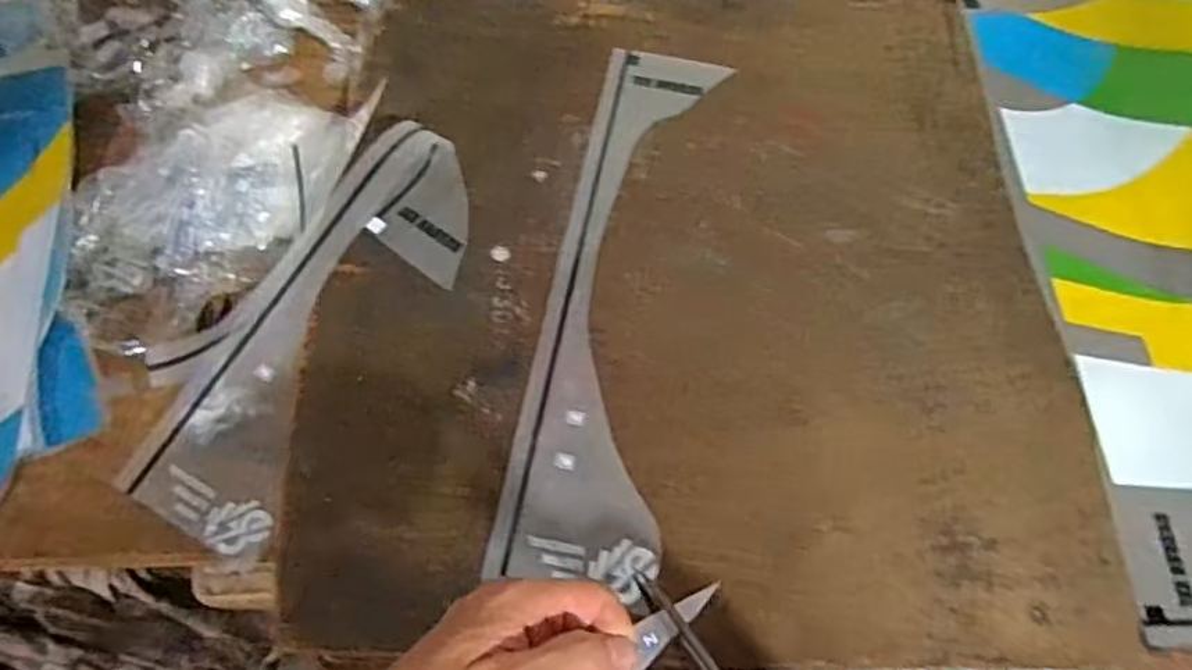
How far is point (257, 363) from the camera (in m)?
0.602
